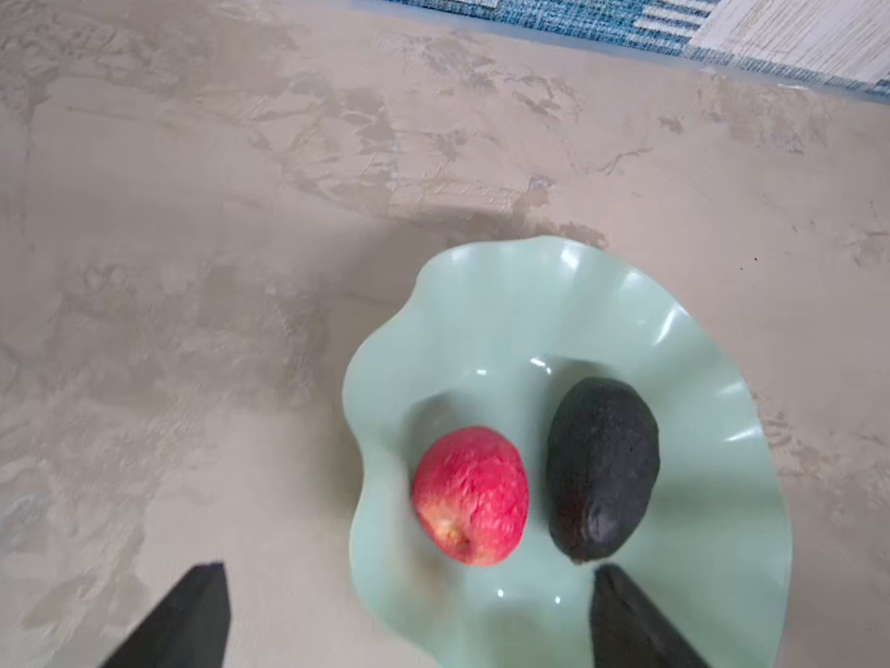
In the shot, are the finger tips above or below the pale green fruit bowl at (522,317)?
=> below
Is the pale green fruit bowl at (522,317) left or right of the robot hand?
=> right
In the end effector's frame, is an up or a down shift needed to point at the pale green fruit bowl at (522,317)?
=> down
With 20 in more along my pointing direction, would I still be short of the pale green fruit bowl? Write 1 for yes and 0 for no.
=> 0
